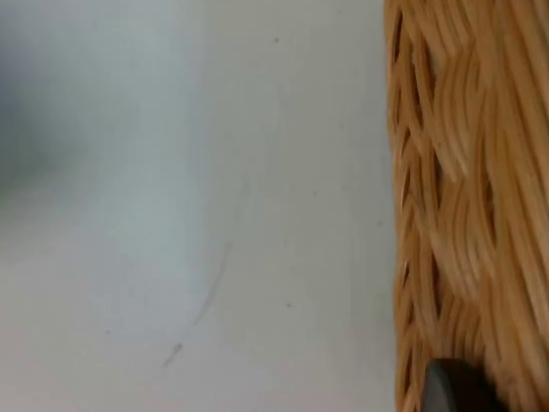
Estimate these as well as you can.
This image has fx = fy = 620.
So how far is the point at (168, 372) from the point at (84, 237)?
A. 157 mm
B. 297 mm
C. 84 mm
D. 44 mm

D

The point at (94, 390) or the point at (440, 171), which one's closer?
A. the point at (94, 390)
B. the point at (440, 171)

B

please estimate depth for the point at (84, 237)
A. 85 mm
B. 168 mm

B

How far is the point at (192, 344) from where the picture was taken?
A. 109 mm
B. 456 mm
C. 283 mm
D. 175 mm

D

Guess how far the point at (2, 384) is from the lens.
A. 158 mm
B. 82 mm
C. 304 mm

A

Need the farther of the point at (168, 372) and the point at (439, 46) from the camera.
A. the point at (168, 372)
B. the point at (439, 46)

A

how far is the point at (439, 46) from the point at (192, 344) in real life
A. 184 mm
B. 102 mm
C. 332 mm

B

How far from the point at (440, 171) is the point at (2, 384)?
A. 265 mm
B. 581 mm
C. 121 mm

C

